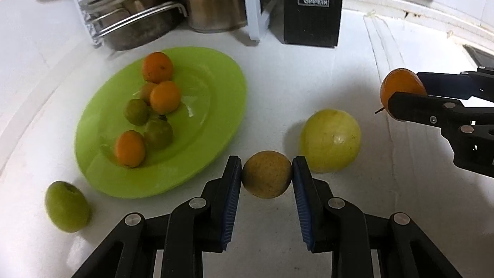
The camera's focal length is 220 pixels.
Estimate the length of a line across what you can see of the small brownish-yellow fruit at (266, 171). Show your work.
Physical size ≈ 2.7 cm
Endpoints: (266, 199), (267, 150)
Apparent size = √((267 - 266)² + (199 - 150)²) = 49 px
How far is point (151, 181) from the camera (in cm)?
15.6
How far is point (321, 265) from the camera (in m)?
0.121
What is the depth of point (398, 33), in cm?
34.2
